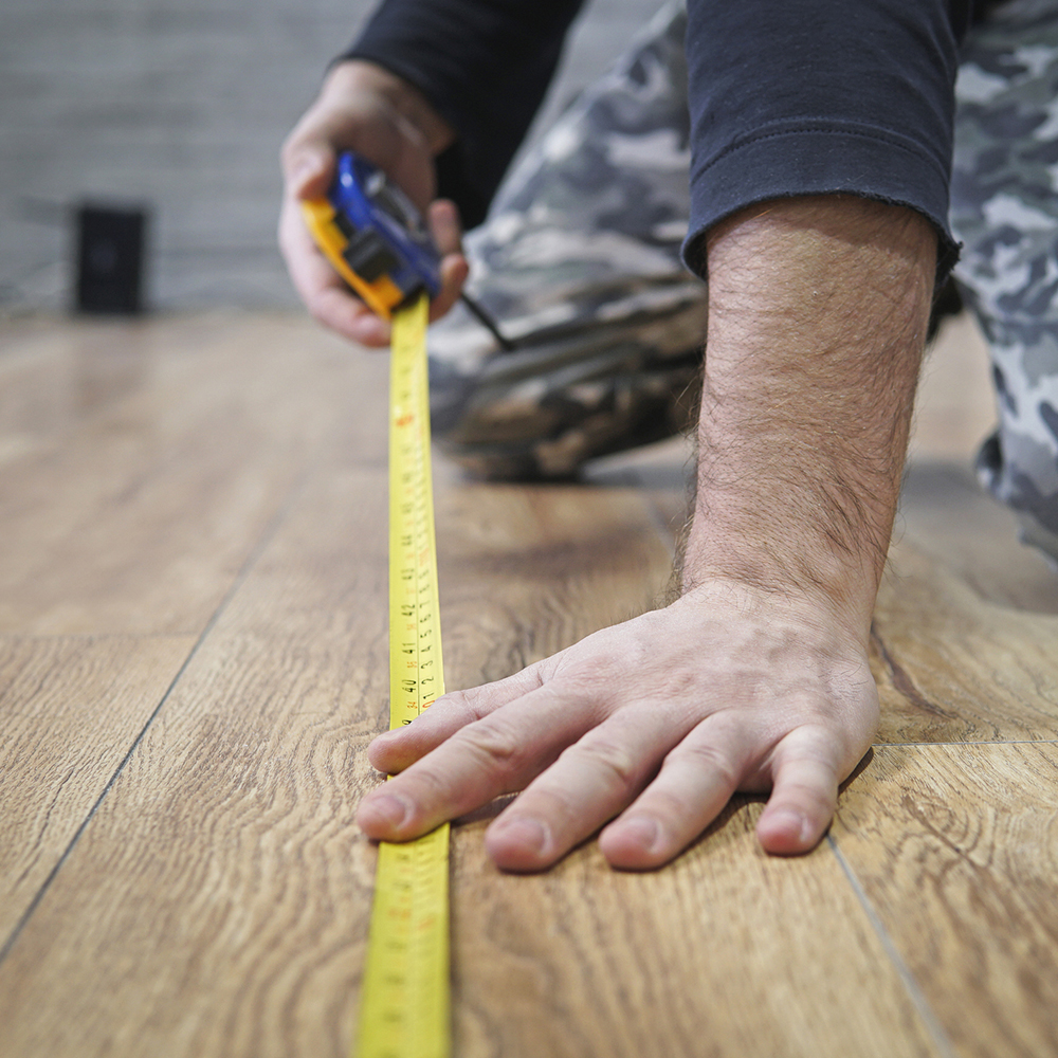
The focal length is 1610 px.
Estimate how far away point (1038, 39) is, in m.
0.679
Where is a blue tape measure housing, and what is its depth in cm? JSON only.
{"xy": [382, 229], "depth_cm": 67.5}
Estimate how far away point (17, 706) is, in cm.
51.6
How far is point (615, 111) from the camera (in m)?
0.837
